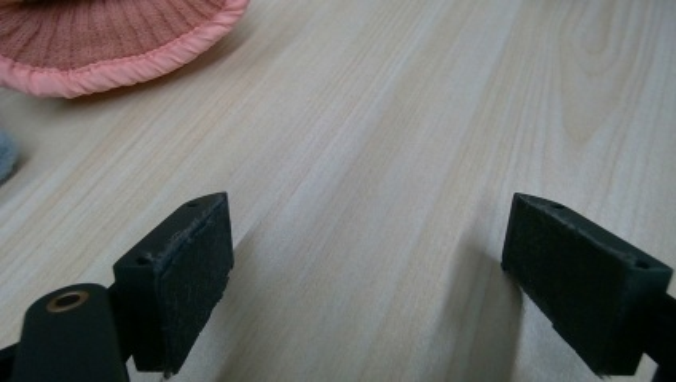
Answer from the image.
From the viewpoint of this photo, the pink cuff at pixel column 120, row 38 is 120 millimetres away.
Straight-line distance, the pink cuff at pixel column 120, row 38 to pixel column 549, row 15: 180 millimetres.
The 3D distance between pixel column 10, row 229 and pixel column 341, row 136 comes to 110 millimetres.
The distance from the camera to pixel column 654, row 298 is 59 millimetres.
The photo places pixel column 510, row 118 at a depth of 130 millimetres.
